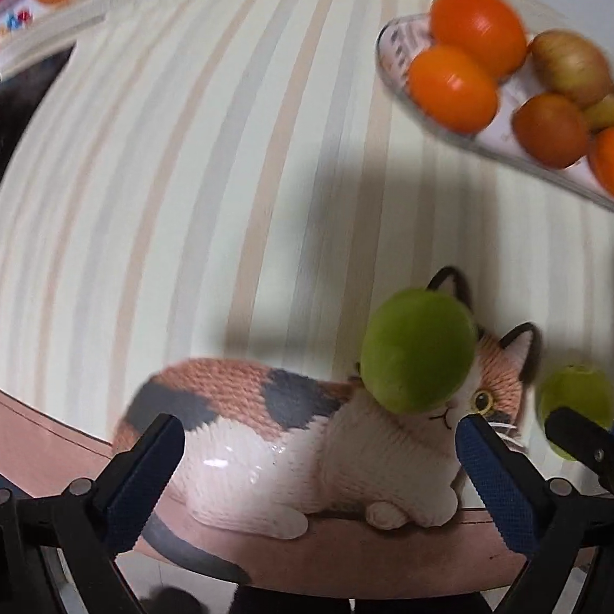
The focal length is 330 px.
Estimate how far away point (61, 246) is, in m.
0.20
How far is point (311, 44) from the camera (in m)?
0.21
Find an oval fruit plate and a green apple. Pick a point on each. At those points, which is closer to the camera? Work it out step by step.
Oval fruit plate: at (497, 135), depth ≈ 19.0 cm
Green apple: at (419, 343), depth ≈ 13.8 cm
Compare the depths: 13.8 < 19.0
Answer: green apple
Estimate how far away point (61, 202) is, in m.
0.20
